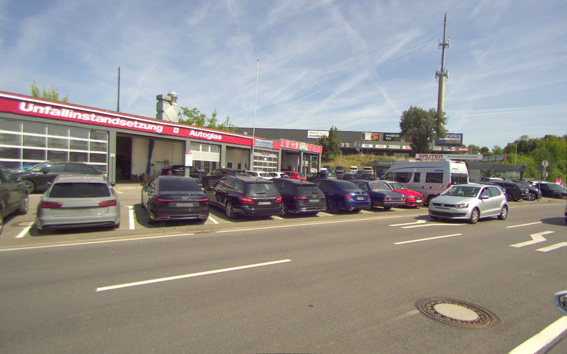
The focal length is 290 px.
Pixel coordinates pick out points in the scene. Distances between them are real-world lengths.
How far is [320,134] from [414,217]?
212 feet

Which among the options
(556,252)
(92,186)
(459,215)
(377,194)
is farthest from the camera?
(377,194)

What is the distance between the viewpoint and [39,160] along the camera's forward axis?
49.2ft

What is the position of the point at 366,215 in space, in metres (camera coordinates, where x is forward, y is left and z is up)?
(11.86, -3.31, -1.43)

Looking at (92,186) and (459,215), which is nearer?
(92,186)

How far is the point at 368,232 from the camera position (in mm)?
8197

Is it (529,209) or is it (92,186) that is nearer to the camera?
(92,186)

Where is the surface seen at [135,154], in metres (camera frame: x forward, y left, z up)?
(26.10, 13.45, 2.13)

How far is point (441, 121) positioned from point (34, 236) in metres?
71.6

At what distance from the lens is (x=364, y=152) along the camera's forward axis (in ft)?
238

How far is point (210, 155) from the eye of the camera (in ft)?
84.2

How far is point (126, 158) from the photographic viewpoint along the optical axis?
28.2m

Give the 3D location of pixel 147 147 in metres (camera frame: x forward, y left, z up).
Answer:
(26.86, 12.78, 2.77)

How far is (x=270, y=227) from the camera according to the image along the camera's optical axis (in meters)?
8.87

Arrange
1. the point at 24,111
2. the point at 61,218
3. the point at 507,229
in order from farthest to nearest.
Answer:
the point at 24,111 → the point at 507,229 → the point at 61,218

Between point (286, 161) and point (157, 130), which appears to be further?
point (286, 161)

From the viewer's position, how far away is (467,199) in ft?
37.0

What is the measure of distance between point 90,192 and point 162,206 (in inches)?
72.1

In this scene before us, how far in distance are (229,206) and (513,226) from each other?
980cm

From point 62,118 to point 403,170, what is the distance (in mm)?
20687

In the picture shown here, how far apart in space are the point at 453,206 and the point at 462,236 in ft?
13.6

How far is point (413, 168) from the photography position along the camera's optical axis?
18.2 m

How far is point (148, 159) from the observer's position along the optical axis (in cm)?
2704
